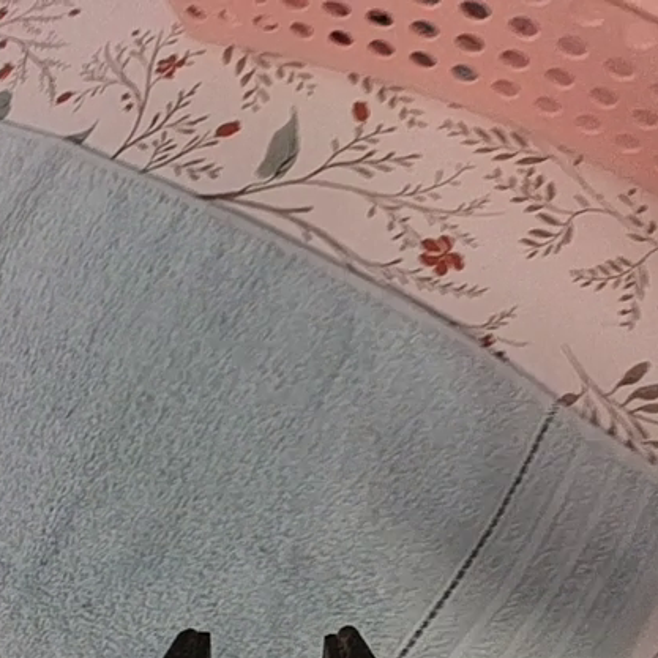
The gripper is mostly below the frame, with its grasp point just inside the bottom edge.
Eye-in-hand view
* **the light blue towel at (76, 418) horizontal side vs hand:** left
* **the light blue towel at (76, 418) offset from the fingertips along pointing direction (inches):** 3.8
